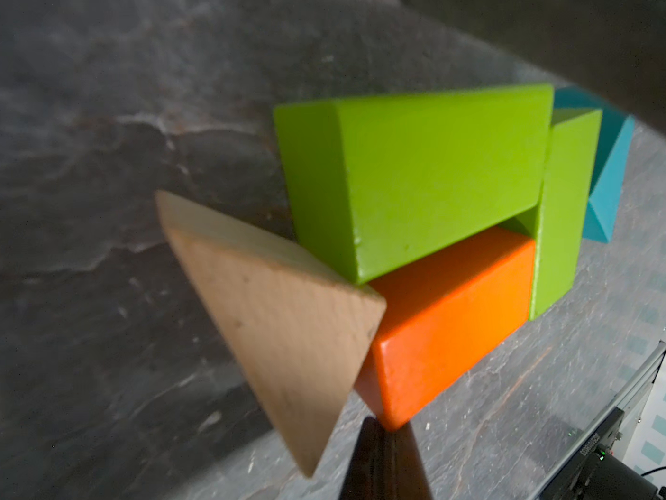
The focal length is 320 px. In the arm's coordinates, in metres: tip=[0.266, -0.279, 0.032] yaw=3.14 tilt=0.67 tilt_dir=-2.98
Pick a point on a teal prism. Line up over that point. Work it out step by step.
Teal prism: pixel (612, 178)
Spot straight below the gripper: (348, 399)
Offset right in the picture ≈ 0.094 m
Offset up in the picture ≈ 0.065 m
Picture right, in the arm's axes = (cos(yaw), sin(yaw)) = (cos(3.14), sin(3.14)) = (-1.000, 0.002)
Picture up, in the arm's axes = (-sin(yaw), cos(yaw)) = (-0.002, -1.000)
Move = offset right × picture right + offset up × picture up = 0.094 × (-1.000, 0.002) + 0.065 × (-0.002, -1.000) = (-0.094, -0.065) m
New position = tip + move = (0.266, -0.279) + (-0.094, -0.065) = (0.172, -0.344) m
Distance to move = √((-0.094)² + (-0.065)²) = 0.114 m
Lined up already (within 0.02 m)? 0.114 ≥ 0.02, so no
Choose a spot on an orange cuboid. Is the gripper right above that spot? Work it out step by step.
Orange cuboid: pixel (448, 315)
Spot straight below the gripper: (348, 399)
Offset right in the picture ≈ 0.012 m
Offset up in the picture ≈ 0.040 m
Picture right, in the arm's axes = (cos(yaw), sin(yaw)) = (cos(3.14), sin(3.14)) = (-1.000, 0.002)
Picture up, in the arm's axes = (-sin(yaw), cos(yaw)) = (-0.002, -1.000)
Move = offset right × picture right + offset up × picture up = 0.012 × (-1.000, 0.002) + 0.040 × (-0.002, -1.000) = (-0.012, -0.040) m
New position = tip + move = (0.266, -0.279) + (-0.012, -0.040) = (0.254, -0.319) m
Distance to move = √((-0.012)² + (-0.040)²) = 0.042 m
Lined up (within 0.02 m)? 0.042 ≥ 0.02, so no
